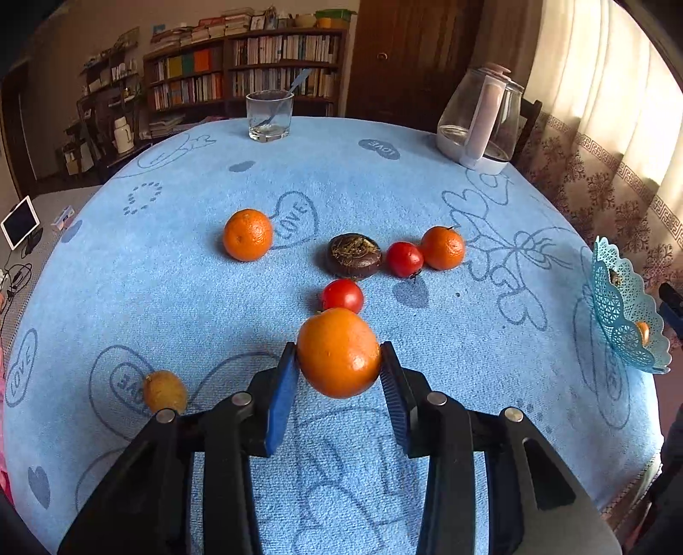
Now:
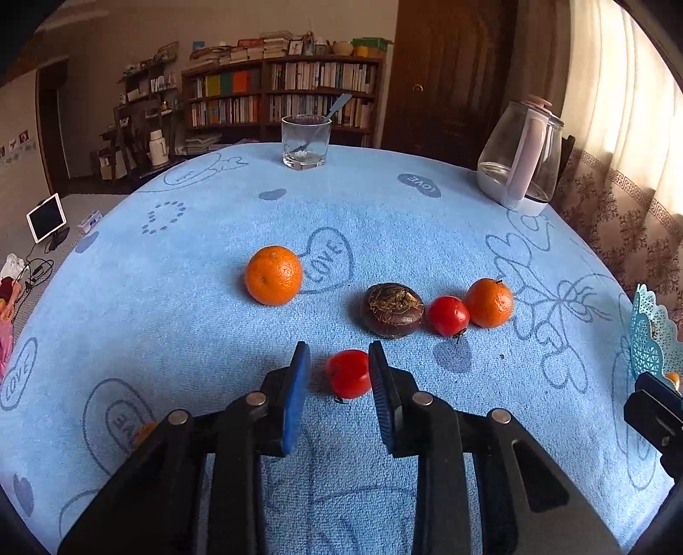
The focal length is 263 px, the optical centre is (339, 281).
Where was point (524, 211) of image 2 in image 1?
[483, 170]
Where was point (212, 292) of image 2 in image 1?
[195, 256]
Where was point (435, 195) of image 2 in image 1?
[394, 157]
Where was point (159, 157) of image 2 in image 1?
[124, 144]
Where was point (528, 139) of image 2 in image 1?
[484, 103]
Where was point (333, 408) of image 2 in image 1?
hidden
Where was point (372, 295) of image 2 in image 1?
[334, 244]
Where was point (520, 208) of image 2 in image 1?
[479, 167]
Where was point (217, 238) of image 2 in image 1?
[195, 210]
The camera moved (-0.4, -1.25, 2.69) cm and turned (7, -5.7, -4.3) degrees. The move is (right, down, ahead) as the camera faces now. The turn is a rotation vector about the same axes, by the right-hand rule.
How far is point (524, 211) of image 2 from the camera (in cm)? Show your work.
Match in image 1: (483, 170)
Lens distortion: too large to triangulate
Depth by eye ≈ 34.7 cm
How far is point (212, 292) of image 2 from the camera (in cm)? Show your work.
Match in image 1: (195, 256)
Lens distortion: too large to triangulate
Depth by eye ≈ 17.8 cm
